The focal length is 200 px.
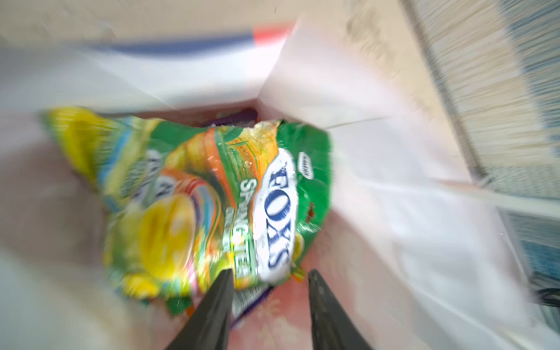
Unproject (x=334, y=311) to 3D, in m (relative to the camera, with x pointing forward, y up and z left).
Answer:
(0.069, -0.047, -0.023)

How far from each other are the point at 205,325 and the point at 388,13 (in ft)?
1.793

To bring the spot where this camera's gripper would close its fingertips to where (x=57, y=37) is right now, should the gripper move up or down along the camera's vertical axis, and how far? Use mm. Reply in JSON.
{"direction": "up", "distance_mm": 215}

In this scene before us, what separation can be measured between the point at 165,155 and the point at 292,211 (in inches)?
3.89

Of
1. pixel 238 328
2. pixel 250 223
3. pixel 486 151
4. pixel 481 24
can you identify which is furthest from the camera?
pixel 486 151

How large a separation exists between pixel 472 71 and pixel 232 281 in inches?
22.83

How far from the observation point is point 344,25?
369 millimetres

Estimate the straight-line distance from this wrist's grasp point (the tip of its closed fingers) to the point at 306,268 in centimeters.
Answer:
20.3

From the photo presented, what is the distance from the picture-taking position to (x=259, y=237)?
13.5 cm

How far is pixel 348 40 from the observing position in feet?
1.212

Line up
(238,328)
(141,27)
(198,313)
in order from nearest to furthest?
(198,313) → (238,328) → (141,27)

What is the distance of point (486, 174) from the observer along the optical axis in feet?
1.516

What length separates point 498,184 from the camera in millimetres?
457

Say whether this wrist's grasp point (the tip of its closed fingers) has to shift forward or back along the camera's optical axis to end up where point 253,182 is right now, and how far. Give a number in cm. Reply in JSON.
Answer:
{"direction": "forward", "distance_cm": 4.3}

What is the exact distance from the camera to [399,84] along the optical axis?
39.9cm

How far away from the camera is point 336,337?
6.1cm

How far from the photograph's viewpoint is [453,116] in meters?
0.450

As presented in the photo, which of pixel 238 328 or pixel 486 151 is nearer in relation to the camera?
pixel 238 328

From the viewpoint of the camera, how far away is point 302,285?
0.263 meters

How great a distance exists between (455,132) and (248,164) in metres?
0.550

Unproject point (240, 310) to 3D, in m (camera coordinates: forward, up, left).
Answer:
(0.148, -0.100, 0.022)

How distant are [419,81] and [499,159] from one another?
0.808ft

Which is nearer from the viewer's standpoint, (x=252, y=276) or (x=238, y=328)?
(x=252, y=276)

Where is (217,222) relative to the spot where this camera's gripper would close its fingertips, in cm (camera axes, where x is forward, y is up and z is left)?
(3.3, 1.9, 3.2)

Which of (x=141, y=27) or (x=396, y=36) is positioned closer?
(x=141, y=27)

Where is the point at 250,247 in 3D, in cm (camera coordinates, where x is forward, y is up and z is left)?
(13.2, -4.9, 1.2)

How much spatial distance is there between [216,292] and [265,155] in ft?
0.288
